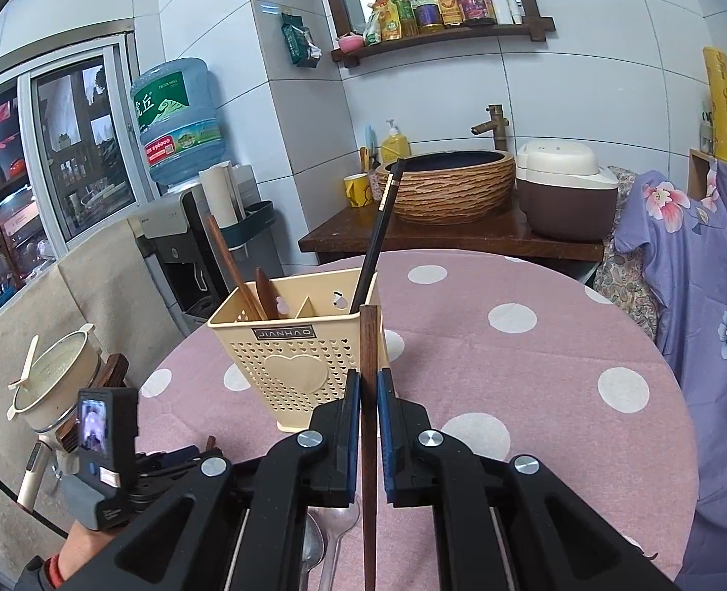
Q: Tell me the distance from the camera to the point at (611,279). Round it. Tell me briefly.
A: Somewhere near 51 centimetres.
Q: The point at (502,330) and the point at (583,345): which of them is farther from the lens? Answer in a sentence.
A: The farther one is the point at (502,330).
Q: Work out how far the point at (242,231) is from the camera's viewpoint. Round it. Tell me briefly.
A: Estimated at 77 centimetres.
Q: which is deeper the point at (421,355) or the point at (176,106)
Tell me briefly.
A: Looks like the point at (176,106).
Q: Next, the distance between the point at (611,279) and the point at (176,106). Round it. Tell me briefly.
A: Looks like 116 centimetres.
